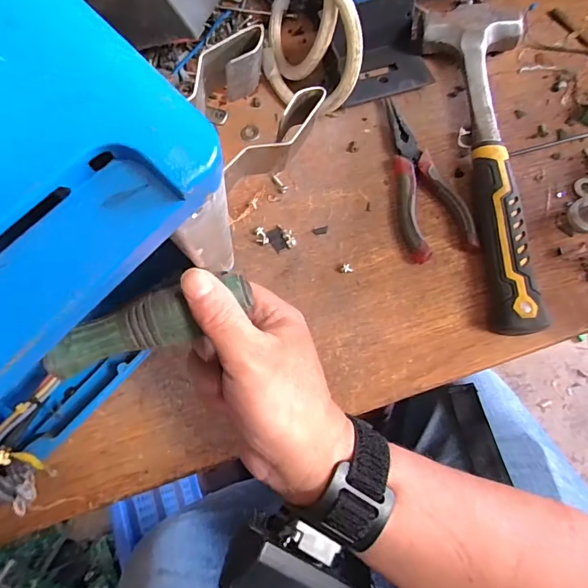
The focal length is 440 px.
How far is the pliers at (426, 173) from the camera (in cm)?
37.6
